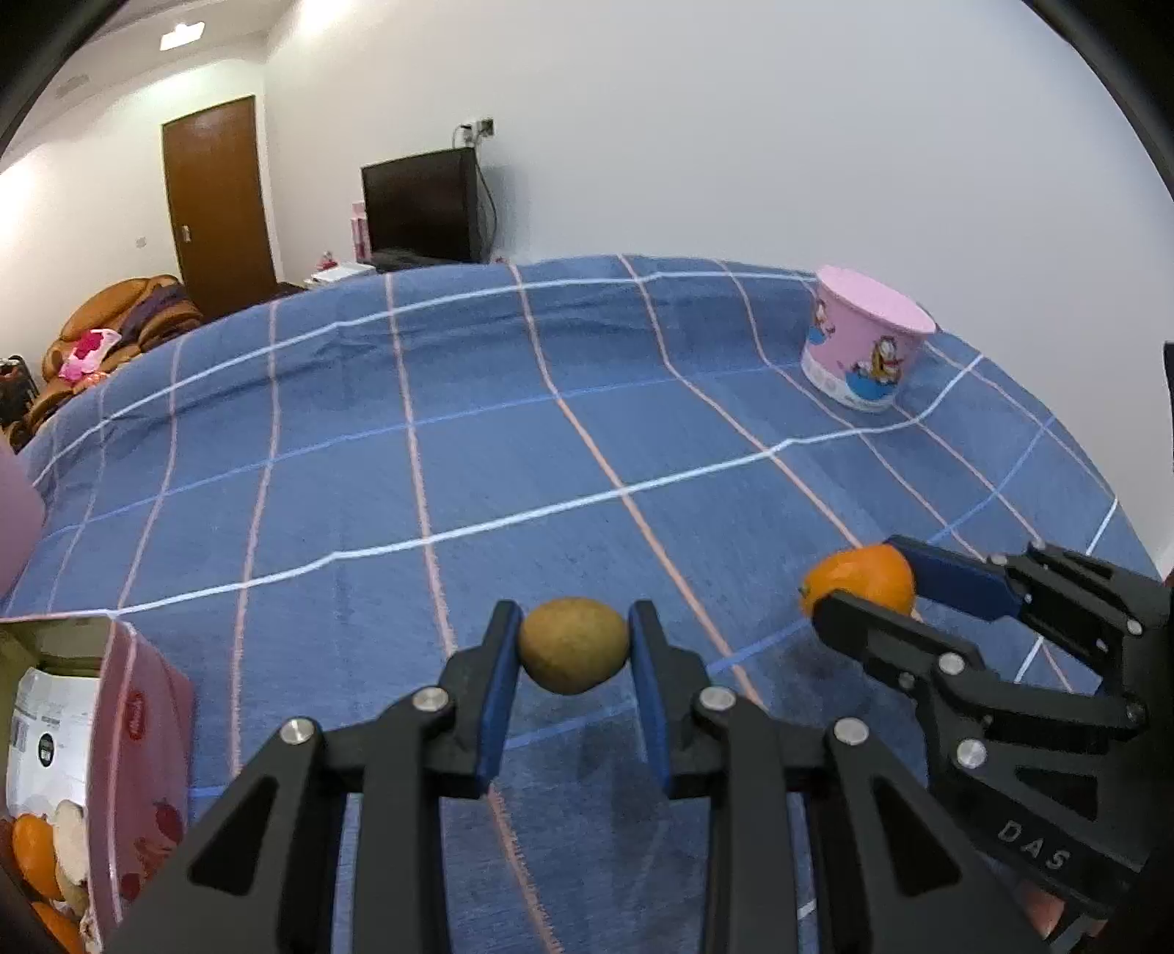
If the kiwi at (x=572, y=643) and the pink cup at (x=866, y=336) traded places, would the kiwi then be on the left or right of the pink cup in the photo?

Right.

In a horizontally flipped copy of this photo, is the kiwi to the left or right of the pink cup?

Right.

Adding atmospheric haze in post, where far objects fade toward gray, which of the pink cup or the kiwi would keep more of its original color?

The kiwi.

